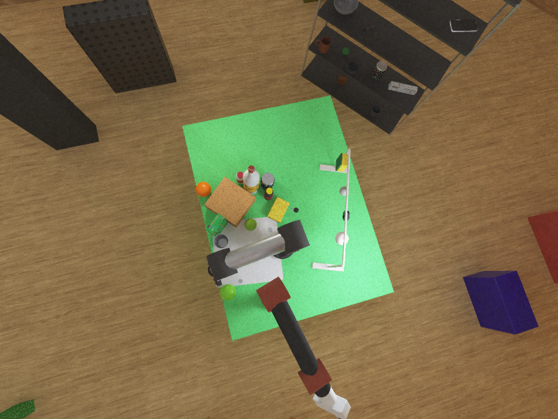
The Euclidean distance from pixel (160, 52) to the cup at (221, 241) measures 1.4 m.
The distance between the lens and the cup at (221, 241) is 1.6 m.
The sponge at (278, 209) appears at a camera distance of 1.6 m.
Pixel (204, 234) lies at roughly 2.3 m from the camera.
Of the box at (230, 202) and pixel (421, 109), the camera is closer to the box at (230, 202).
